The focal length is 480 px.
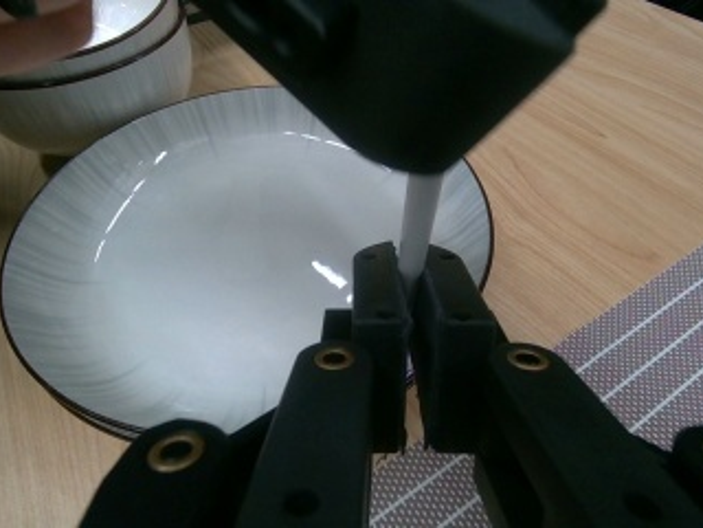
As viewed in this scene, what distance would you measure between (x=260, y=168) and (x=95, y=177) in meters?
0.07

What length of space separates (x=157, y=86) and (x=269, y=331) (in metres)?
0.14

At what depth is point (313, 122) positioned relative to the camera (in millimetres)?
243

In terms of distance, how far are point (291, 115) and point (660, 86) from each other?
0.25 m

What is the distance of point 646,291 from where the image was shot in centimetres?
20.2

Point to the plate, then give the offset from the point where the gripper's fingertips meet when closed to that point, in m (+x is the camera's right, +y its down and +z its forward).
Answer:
(110, 298), offset (-0.105, 0.007, 0.076)

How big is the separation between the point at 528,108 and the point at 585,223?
0.330ft

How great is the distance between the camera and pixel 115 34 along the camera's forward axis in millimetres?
207

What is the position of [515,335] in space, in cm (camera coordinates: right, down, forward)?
(6.5, 2.8, 19.0)

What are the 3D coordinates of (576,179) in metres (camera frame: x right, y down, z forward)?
(0.119, -0.045, 0.251)

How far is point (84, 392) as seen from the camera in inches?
5.70

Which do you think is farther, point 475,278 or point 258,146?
point 258,146

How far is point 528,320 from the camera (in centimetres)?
19.5

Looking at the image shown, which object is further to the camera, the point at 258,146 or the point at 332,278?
the point at 258,146

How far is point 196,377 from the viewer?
170 millimetres

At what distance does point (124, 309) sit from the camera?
187 mm

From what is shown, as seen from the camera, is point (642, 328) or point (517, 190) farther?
point (517, 190)

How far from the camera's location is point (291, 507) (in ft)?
0.16
